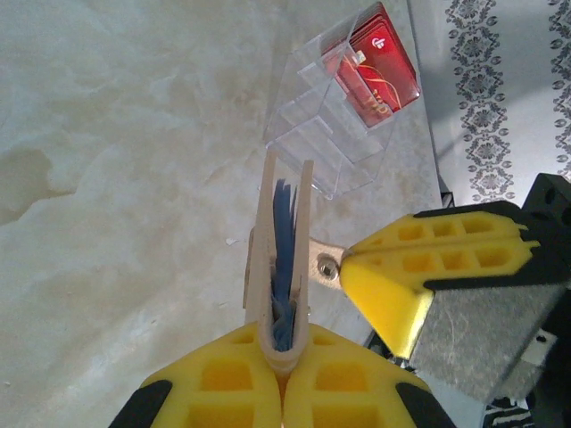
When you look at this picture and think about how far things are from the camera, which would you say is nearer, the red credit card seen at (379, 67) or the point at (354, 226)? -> the red credit card seen at (379, 67)
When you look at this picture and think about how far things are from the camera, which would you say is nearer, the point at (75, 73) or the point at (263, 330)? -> the point at (263, 330)
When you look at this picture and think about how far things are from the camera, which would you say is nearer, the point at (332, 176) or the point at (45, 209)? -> the point at (45, 209)
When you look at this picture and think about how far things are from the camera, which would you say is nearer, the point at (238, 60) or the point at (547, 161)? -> the point at (238, 60)
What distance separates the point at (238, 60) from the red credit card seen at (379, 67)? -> about 11.7 cm
